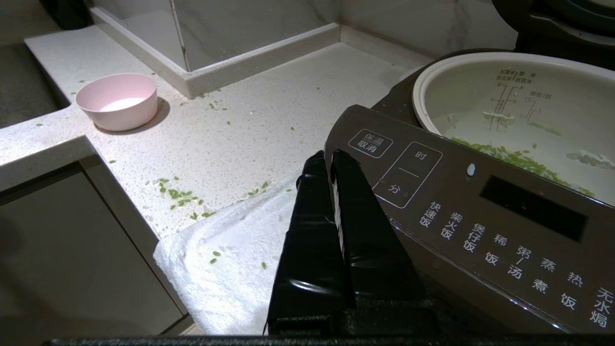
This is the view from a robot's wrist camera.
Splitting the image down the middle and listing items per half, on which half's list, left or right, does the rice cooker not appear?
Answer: left
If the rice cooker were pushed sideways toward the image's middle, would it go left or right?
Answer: left
